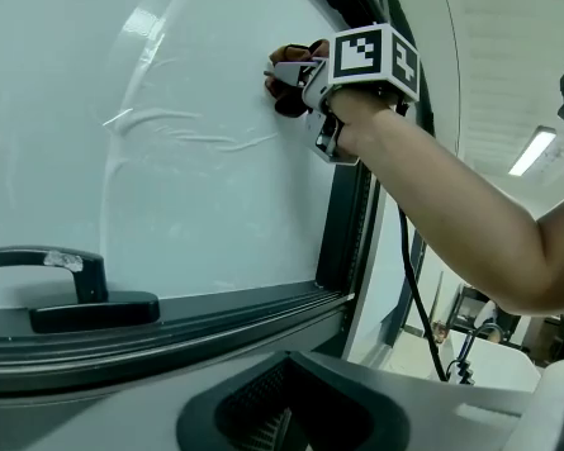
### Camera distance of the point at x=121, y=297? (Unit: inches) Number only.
5

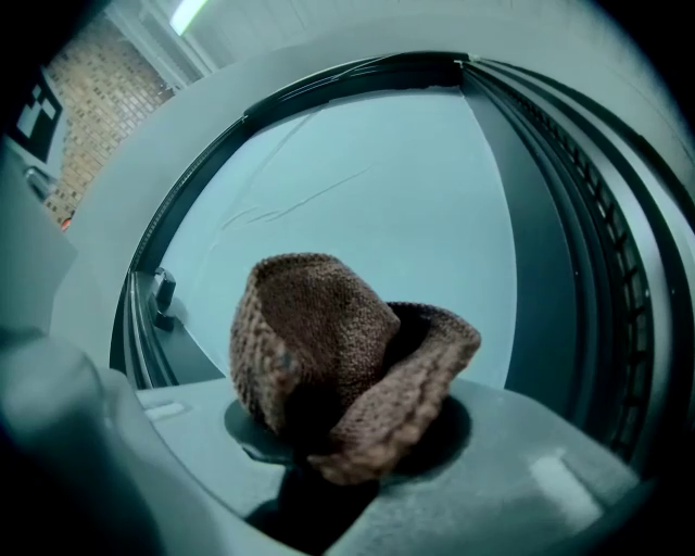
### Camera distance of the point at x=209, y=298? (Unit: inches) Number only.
7

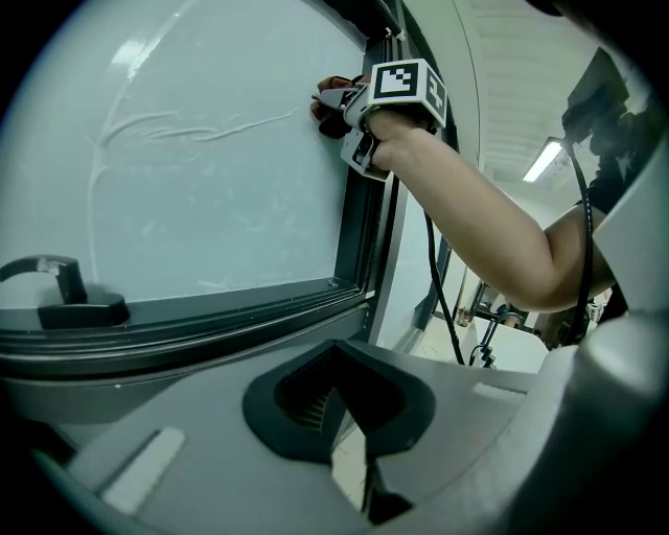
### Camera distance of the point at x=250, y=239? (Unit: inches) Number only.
8

